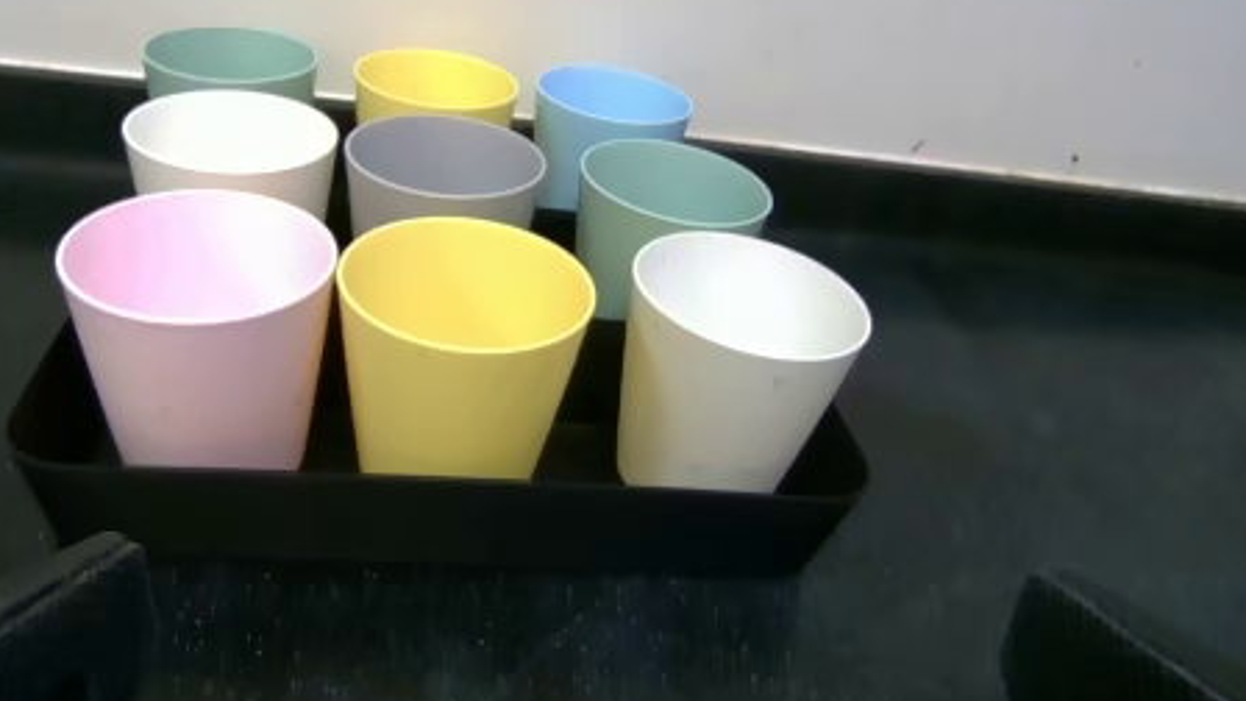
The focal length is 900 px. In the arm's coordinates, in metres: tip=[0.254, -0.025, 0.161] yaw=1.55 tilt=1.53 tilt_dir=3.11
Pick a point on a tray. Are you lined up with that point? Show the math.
Tray: pixel (415, 527)
Going straight down, the gripper lands: below the image
Offset right in the image ≈ -0.027 m
Offset up in the image ≈ 0.136 m
Image right, in the arm's axes = (cos(yaw), sin(yaw)) = (cos(1.55), sin(1.55)) = (0.021, 1.000)
Image up, in the arm's axes = (-sin(yaw), cos(yaw)) = (-1.000, 0.021)
Move = offset right × image right + offset up × image up = -0.027 × (0.021, 1.000) + 0.136 × (-1.000, 0.021) = (-0.137, -0.024) m
New position = tip + move = (0.254, -0.025) + (-0.137, -0.024) = (0.117, -0.049) m
Length of the move = √((-0.137)² + (-0.024)²) = 0.139 m
Lined up (within 0.02 m)? 0.139 ≥ 0.02, so no
